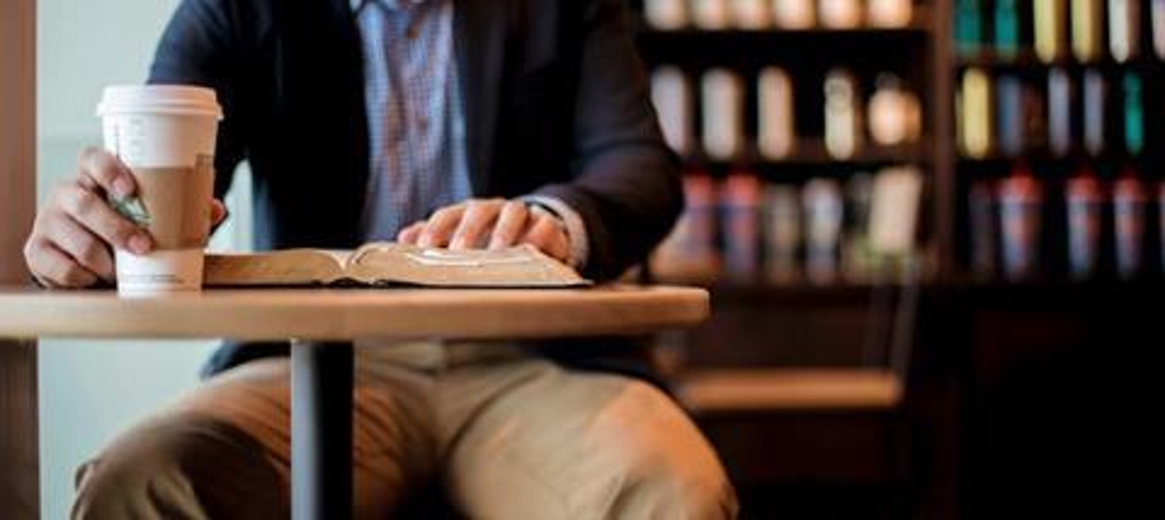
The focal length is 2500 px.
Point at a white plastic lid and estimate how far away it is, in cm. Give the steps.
Position in the image: (158, 100)
Opposite edges: (103, 100), (222, 108)
Size in pixels = √((222 − 103)² + (108 − 100)²) = 119 px
Actual size ≈ 8.5 cm
Depth = focal length × actual size ÷ size in pixels = 2500 × 8.5 ÷ 119 = 178.6 cm
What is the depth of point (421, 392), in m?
2.231
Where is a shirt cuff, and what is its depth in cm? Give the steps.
Position in the image: (571, 227)
Opposite edges: (542, 195), (586, 266)
Size in pixels = √((586 − 542)² + (266 − 195)²) = 84 px
Actual size ≈ 6.9 cm
Depth = focal length × actual size ÷ size in pixels = 2500 × 6.9 ÷ 84 = 205.4 cm
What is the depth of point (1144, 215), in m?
4.906
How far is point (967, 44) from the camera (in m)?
4.825
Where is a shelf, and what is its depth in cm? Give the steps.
Position in the image: (782, 47)
Opposite edges: (639, 47), (928, 44)
Size in pixels = √((928 − 639)² + (47 − 44)²) = 289 px
Actual size ≈ 57.6 cm
Depth = focal length × actual size ÷ size in pixels = 2500 × 57.6 ÷ 289 = 498.3 cm
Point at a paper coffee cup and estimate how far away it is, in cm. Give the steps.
Position in the image: (163, 178)
Opposite edges: (161, 86), (166, 292)
Size in pixels = √((166 − 161)² + (292 − 86)²) = 206 px
Actual size ≈ 14.8 cm
Depth = focal length × actual size ÷ size in pixels = 2500 × 14.8 ÷ 206 = 179.6 cm
